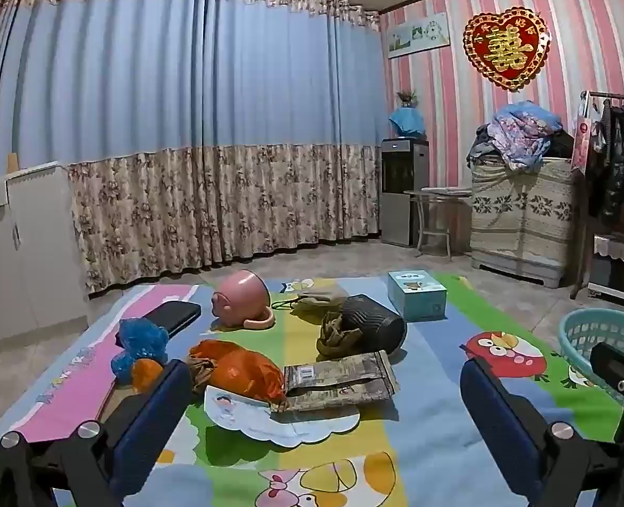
Estimate how far from the lens the flat grey packet located at (343,381) is. 1.0 ft.
Does the desk located at (377,463) lie farther from the camera than the surface at (365,18)? No.
What's the depth of the surface at (352,225) in this frame? 10.6 ft.
Is the surface at (516,505) nearer the camera than the surface at (260,362) is? Yes.
How far away does the surface at (344,51) sit from the point where this was shot? 9.3 ft.
